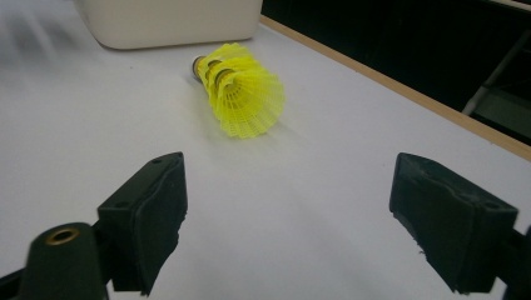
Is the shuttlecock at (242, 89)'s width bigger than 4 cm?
yep

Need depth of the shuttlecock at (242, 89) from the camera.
25.3 cm

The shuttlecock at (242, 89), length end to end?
9.5 cm

